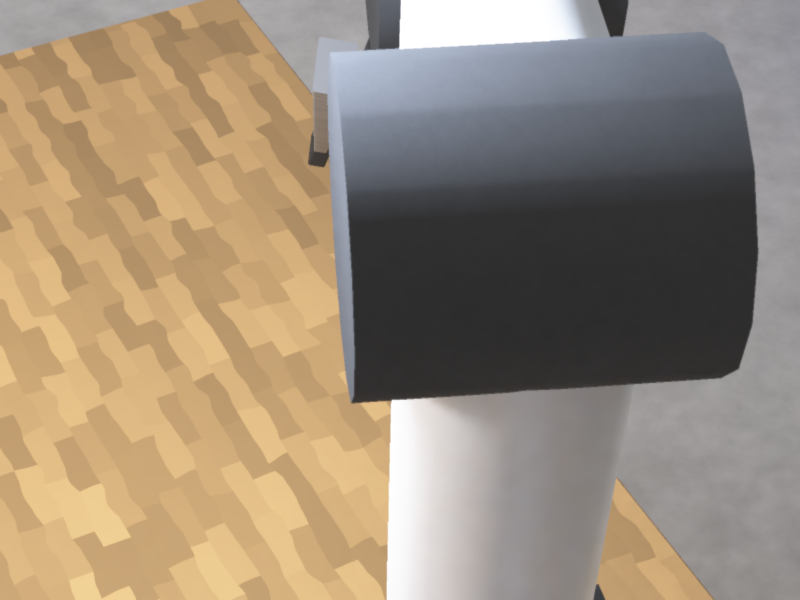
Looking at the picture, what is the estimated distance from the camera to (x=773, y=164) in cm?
276.6

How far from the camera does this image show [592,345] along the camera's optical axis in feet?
1.813

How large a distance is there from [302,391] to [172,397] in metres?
0.079

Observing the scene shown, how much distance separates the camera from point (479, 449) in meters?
0.616

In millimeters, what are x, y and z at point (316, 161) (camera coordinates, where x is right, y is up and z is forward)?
(-49, 81, 1156)

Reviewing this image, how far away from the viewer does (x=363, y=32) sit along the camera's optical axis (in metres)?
3.006

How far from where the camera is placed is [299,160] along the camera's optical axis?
1.379 meters

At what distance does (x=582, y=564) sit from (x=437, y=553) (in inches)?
2.11

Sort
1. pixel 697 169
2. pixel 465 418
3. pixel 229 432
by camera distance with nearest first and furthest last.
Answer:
1. pixel 697 169
2. pixel 465 418
3. pixel 229 432

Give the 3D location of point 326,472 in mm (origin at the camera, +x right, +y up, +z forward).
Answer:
(-43, -101, 1158)

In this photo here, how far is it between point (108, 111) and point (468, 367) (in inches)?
35.78

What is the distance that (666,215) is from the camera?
0.537 meters

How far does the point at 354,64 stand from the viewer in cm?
55.7

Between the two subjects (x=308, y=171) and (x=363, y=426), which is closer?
(x=363, y=426)

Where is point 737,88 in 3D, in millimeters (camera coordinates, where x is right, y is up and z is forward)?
(94, 59, 548)

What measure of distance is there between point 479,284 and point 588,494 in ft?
0.458

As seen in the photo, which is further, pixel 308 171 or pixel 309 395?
pixel 308 171

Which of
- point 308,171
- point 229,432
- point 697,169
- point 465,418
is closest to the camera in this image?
point 697,169

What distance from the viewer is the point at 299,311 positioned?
1263 millimetres

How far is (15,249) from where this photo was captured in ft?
4.290

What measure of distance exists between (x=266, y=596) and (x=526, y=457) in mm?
500

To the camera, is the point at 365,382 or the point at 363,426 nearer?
the point at 365,382
